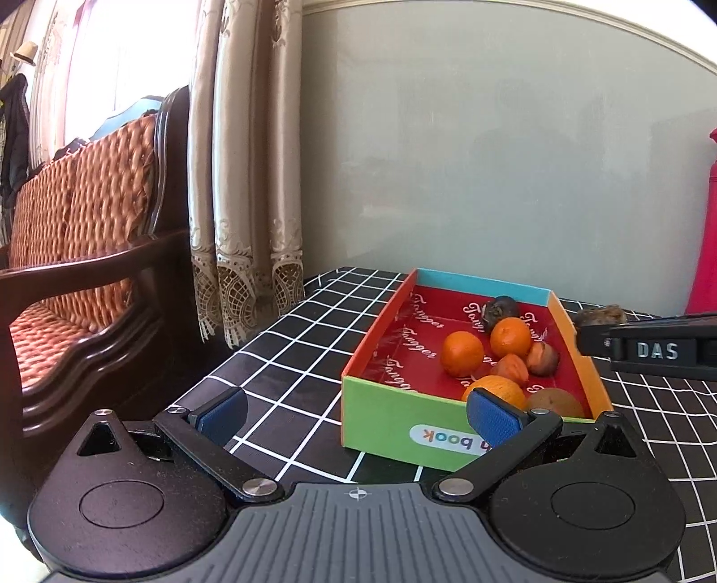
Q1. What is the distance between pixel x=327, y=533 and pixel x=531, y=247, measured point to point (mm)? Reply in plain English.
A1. It's about 582 millimeters.

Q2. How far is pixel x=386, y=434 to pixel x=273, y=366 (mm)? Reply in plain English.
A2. They're about 145 millimeters apart.

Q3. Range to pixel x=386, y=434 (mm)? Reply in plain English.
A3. Close to 191 millimeters.

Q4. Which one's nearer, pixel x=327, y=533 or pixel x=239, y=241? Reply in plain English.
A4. Going with pixel x=327, y=533.

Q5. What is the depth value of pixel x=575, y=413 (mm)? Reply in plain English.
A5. 173 millimeters from the camera.

